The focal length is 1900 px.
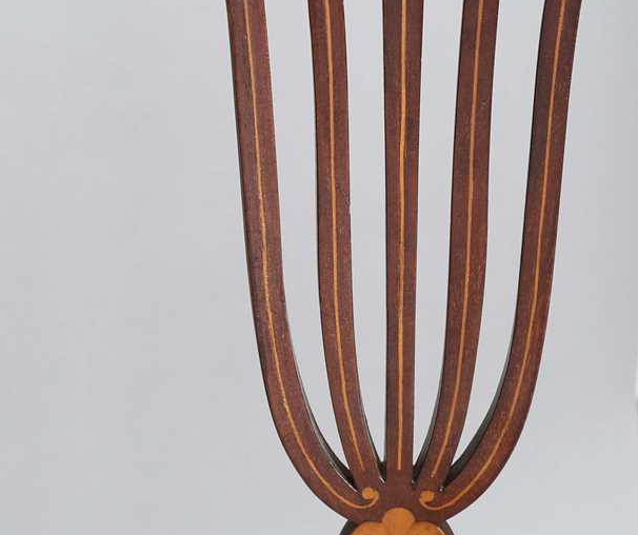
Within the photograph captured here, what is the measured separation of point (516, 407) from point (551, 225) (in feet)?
0.28

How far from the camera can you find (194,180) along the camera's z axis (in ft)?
4.46

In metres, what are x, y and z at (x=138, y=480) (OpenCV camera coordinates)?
(-0.14, 0.16, 1.45)

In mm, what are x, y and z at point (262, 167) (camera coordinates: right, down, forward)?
(-24, -43, 821)

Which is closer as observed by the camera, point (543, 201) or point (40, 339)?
point (543, 201)

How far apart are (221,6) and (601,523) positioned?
21.0 inches

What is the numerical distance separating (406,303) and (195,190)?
0.53m

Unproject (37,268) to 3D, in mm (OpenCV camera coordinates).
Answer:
(-198, 0, 1342)

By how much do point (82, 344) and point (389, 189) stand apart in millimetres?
599

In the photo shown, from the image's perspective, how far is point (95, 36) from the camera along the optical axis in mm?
1284

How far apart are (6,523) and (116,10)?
40 centimetres

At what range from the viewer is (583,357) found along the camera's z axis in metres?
1.55

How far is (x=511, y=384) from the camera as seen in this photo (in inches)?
33.7

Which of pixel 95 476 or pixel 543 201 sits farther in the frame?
pixel 95 476

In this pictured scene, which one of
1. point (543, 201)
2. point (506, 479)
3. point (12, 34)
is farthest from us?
point (506, 479)

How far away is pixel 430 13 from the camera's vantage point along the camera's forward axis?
53.8 inches

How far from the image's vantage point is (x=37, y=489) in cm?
142

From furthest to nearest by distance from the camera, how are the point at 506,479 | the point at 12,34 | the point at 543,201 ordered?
the point at 506,479 > the point at 12,34 > the point at 543,201

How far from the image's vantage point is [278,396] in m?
0.85

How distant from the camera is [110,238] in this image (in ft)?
4.44

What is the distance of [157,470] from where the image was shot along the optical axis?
1450 millimetres

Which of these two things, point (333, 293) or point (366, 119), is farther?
point (366, 119)

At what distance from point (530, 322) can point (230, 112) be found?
529 millimetres
